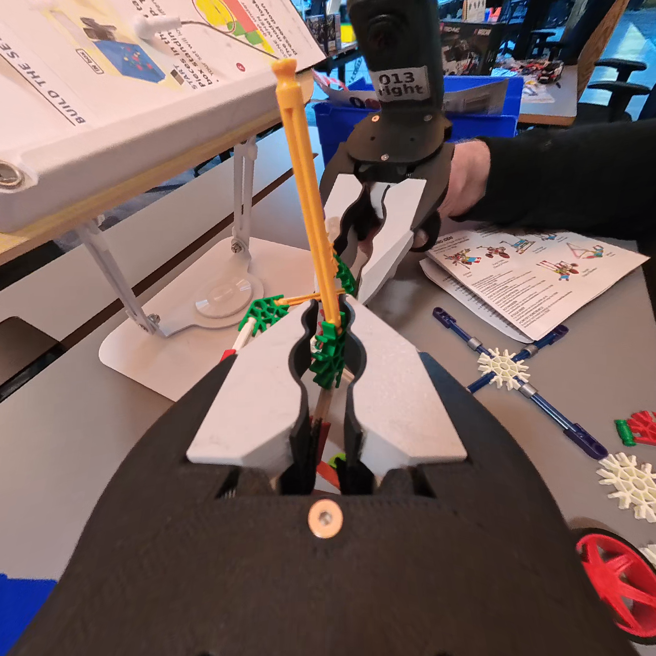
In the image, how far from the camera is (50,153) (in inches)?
4.37

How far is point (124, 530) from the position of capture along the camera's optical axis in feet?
0.167

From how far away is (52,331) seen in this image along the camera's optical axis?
0.297 m

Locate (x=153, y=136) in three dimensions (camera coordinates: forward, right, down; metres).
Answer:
(0.139, -0.088, -0.097)

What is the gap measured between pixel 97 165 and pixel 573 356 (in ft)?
1.153

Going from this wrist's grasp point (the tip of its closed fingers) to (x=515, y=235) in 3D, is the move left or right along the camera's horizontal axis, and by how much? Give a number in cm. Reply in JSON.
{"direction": "right", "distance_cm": 22.2}

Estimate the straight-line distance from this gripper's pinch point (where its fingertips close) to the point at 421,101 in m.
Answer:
0.171

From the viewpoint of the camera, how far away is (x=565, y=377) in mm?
227

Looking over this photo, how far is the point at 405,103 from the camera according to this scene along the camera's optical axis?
0.672 ft

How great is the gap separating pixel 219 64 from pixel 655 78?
4899 millimetres

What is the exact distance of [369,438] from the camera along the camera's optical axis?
68mm

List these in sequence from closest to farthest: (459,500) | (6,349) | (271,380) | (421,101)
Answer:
1. (459,500)
2. (271,380)
3. (421,101)
4. (6,349)

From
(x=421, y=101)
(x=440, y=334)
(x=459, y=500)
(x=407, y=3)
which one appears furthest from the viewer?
(x=440, y=334)

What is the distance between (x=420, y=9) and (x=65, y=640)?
0.242 m

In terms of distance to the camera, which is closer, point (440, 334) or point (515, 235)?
point (440, 334)

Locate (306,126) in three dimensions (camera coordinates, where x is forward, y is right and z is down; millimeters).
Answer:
(71, -6, -52)

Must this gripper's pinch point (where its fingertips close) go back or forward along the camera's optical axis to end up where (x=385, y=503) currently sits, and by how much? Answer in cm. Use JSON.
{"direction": "back", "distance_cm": 10.0}

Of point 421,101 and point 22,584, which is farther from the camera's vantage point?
point 421,101

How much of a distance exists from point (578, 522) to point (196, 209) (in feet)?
1.839

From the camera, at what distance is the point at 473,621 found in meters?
0.039

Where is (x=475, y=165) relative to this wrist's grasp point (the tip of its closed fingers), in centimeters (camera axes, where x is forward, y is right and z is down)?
(12.4, 14.8, -14.8)

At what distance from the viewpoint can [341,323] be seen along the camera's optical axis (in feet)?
0.418

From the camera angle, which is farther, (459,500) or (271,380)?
(271,380)

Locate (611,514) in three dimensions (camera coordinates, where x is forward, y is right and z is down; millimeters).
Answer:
(169, 174, 114)

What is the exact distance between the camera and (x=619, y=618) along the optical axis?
0.137 m

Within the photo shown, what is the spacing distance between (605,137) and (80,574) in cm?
45.1

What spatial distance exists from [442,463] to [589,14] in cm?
332.1
